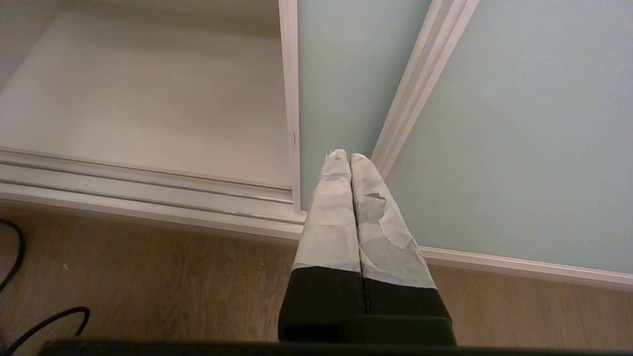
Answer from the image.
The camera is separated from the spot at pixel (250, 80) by 31.1 inches.
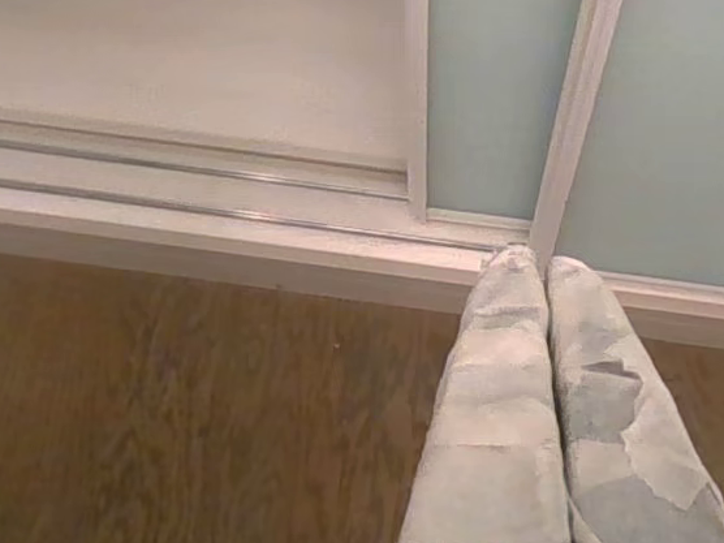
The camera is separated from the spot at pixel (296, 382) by 29.6 inches.
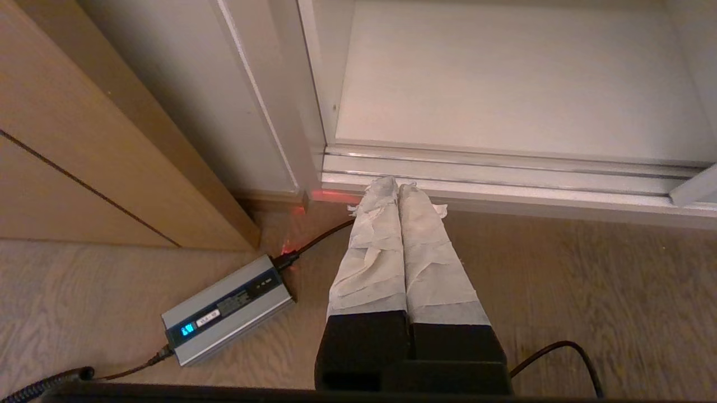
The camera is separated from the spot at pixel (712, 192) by 25.8 inches.
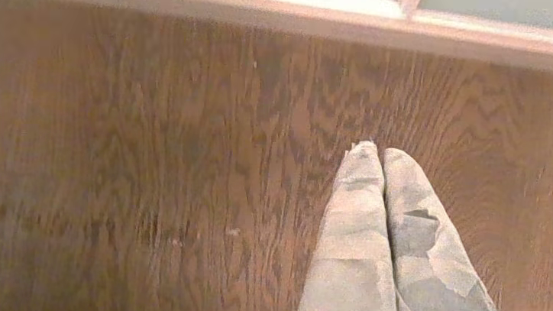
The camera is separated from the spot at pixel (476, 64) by 24.1 inches.
